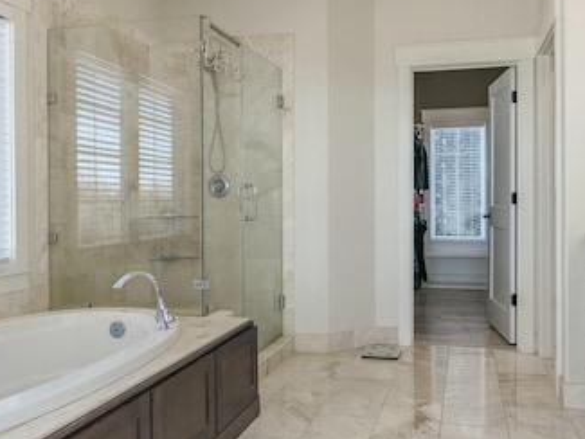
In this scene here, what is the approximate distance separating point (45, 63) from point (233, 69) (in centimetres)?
106

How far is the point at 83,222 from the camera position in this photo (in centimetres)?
318

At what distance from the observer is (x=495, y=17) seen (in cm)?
377

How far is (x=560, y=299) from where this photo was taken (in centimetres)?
291

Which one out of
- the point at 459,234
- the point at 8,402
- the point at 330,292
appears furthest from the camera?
the point at 459,234

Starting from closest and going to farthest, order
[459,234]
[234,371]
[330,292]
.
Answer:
[234,371] → [330,292] → [459,234]

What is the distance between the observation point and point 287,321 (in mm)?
4004

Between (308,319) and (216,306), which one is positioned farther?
(308,319)

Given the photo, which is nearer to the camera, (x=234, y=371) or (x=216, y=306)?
(x=234, y=371)

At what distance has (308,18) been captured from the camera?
3.84 meters

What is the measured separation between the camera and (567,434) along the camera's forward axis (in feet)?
8.39

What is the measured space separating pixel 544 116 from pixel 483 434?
2144 mm

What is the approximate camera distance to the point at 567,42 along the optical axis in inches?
106

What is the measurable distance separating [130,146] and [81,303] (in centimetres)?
90

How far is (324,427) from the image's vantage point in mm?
2732

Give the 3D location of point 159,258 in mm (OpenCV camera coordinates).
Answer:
(-757, 214, 3333)

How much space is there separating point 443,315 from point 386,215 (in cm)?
149

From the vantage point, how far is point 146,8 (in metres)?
3.92

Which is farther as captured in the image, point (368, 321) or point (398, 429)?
point (368, 321)

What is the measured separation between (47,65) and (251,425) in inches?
81.8

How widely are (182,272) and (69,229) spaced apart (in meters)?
0.64

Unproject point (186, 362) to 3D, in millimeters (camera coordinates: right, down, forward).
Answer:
(-400, 542, 2241)

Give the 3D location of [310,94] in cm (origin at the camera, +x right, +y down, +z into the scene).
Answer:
(13, -87, 387)
